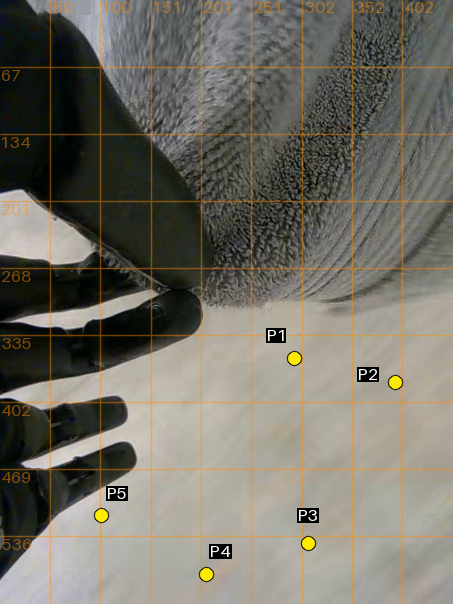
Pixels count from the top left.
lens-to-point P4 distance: 49.8 cm
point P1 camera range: 54.3 cm
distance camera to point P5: 54.1 cm
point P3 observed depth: 48.6 cm
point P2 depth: 51.0 cm
